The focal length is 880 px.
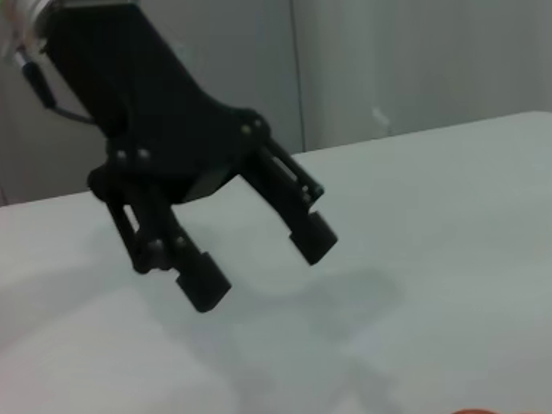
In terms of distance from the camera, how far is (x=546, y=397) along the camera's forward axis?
1.546ft

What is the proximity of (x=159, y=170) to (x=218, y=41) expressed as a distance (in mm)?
1669

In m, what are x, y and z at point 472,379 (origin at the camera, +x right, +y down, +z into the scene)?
(0.111, 0.098, 0.490)

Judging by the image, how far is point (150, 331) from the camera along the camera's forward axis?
0.558 metres

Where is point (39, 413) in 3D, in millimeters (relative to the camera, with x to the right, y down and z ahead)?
(-128, 113, 496)

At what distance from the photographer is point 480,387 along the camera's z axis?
1.589 feet

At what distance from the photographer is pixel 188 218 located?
693 millimetres

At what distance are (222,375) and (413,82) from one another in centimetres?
85.4

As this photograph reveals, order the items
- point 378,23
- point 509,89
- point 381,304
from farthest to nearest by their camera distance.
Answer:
1. point 378,23
2. point 509,89
3. point 381,304

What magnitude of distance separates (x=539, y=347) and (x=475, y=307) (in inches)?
2.17

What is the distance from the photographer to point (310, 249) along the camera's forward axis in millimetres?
407

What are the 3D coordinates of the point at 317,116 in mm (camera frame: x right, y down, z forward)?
(90, -197, 1917)

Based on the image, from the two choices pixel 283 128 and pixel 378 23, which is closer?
pixel 378 23

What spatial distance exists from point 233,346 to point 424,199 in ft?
0.764

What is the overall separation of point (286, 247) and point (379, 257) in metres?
0.070

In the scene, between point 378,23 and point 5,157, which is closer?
point 378,23

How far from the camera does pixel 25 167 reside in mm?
1986

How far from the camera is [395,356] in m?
0.515

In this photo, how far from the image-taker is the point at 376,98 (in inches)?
58.19

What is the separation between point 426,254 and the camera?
61.8cm

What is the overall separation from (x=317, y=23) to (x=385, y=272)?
1229mm

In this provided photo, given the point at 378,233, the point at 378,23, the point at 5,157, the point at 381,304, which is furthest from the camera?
the point at 5,157

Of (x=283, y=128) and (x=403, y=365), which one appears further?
(x=283, y=128)
